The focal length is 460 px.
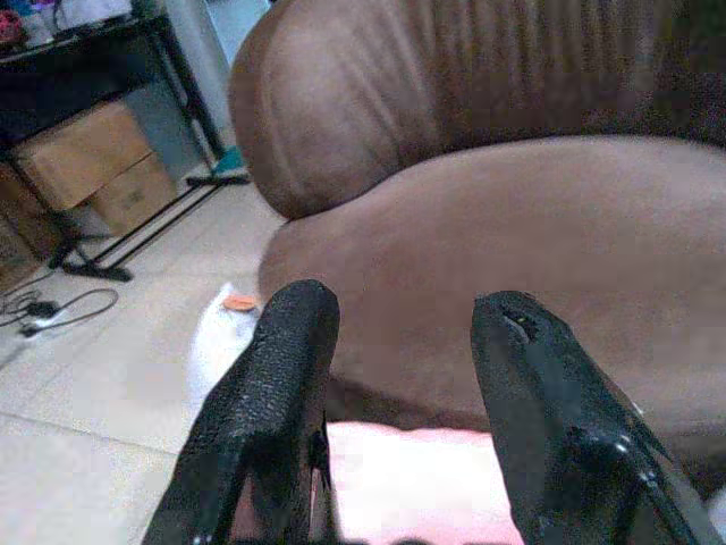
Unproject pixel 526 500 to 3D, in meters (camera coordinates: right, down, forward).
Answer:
(0.025, 0.036, 0.073)

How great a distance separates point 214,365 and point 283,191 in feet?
0.961

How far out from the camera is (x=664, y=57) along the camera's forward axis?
61.7 centimetres

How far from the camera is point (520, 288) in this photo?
444mm

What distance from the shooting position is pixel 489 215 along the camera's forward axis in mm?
545

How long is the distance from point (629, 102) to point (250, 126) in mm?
547

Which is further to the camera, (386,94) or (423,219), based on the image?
(386,94)

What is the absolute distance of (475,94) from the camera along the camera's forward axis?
0.743m

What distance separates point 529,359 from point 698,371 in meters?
0.371

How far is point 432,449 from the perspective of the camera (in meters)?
0.405

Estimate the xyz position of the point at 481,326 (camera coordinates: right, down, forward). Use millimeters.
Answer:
(24, 11, 97)

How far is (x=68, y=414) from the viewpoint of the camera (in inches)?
42.22

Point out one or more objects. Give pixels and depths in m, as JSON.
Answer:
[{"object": "pink pillow", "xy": [420, 483], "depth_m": 0.391}]

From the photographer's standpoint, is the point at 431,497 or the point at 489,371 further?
the point at 431,497

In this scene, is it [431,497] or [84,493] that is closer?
[431,497]

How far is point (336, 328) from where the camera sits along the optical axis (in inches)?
3.80

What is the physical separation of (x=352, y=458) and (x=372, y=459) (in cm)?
2.0

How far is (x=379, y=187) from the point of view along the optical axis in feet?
2.459
